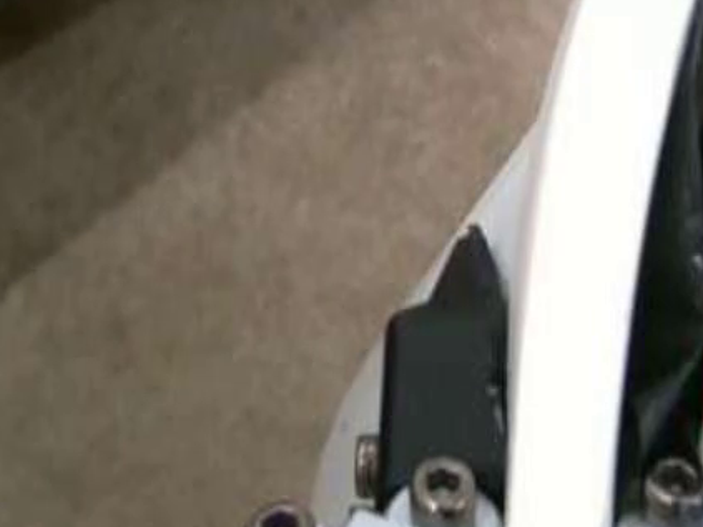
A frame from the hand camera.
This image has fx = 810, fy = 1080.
Which of the spot at pixel <58, 37> or the spot at pixel <95, 351> is the shorter distance from the camera?
[A] the spot at pixel <95, 351> [B] the spot at pixel <58, 37>
[A] the spot at pixel <95, 351>
Which of the spot at pixel <77, 215> or the spot at pixel <427, 334> is the shorter distance from the camera?
[A] the spot at pixel <427, 334> [B] the spot at pixel <77, 215>
[A] the spot at pixel <427, 334>
In three-dimensional space, how far apart are the spot at pixel <95, 351> and the spot at pixel <181, 233>?
[A] 8.7 cm [B] 25.0 cm [C] 14.7 cm
[A] 8.7 cm
Does the spot at pixel <47, 344> lie beyond 22 cm of the camera?
[A] No [B] Yes
[B] Yes
How far from the spot at pixel <58, 37> is the spot at pixel <77, 215>?
[A] 13.0 cm [B] 7.1 cm
[A] 13.0 cm
I'd like to know the distance between the spot at pixel <427, 334> and the spot at pixel <298, 474>.
[A] 214.9 cm [B] 69.8 cm [C] 39.8 cm [D] 122.5 cm
[C] 39.8 cm
What's the depth to the spot at pixel <298, 474>?
[A] 50.2 cm [B] 24.9 cm
[A] 50.2 cm
